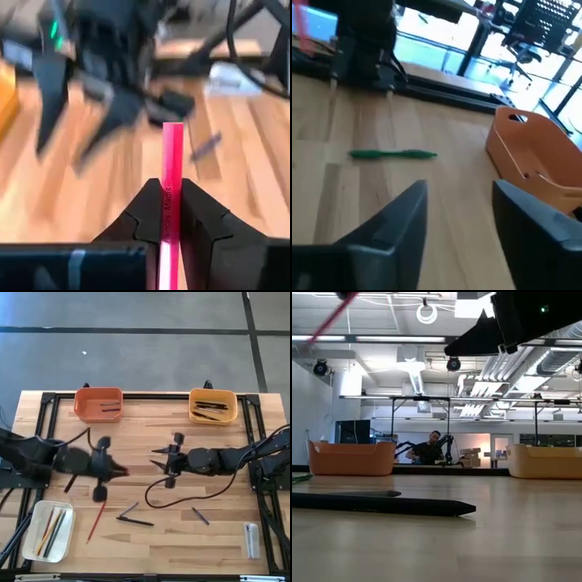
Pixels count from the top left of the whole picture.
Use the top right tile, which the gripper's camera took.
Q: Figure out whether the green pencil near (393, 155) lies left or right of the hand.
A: left
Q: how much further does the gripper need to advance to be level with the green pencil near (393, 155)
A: 27.3 cm
